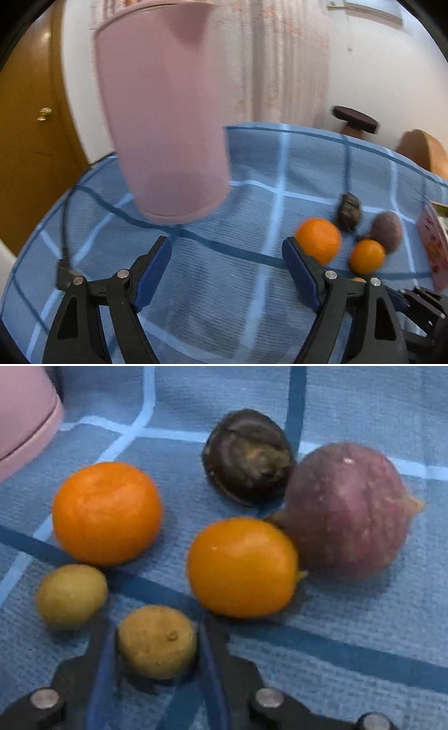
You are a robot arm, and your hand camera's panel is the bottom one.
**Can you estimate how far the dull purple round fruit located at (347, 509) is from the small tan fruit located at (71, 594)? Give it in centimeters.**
~10.0 centimeters

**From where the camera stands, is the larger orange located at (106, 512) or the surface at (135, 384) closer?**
Should be the larger orange located at (106, 512).

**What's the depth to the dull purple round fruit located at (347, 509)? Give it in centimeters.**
The dull purple round fruit located at (347, 509) sits about 10.7 centimeters away.

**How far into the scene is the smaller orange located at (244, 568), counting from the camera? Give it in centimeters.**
The depth is 11.4 centimeters.

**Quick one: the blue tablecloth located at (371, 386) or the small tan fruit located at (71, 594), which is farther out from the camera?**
That's the blue tablecloth.

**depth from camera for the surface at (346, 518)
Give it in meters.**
Approximately 0.107 meters.

